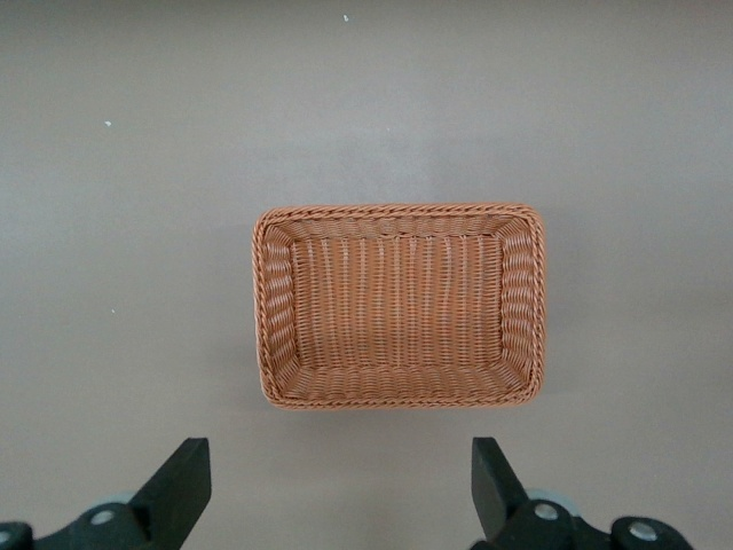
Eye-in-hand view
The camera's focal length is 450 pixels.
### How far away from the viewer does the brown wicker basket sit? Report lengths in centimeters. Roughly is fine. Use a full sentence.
Seen from the camera, the brown wicker basket lies at a depth of 58 cm.

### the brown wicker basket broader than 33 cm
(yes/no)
No

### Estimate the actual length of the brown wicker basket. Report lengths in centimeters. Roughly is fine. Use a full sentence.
At its longest, the brown wicker basket measures roughly 34 cm.

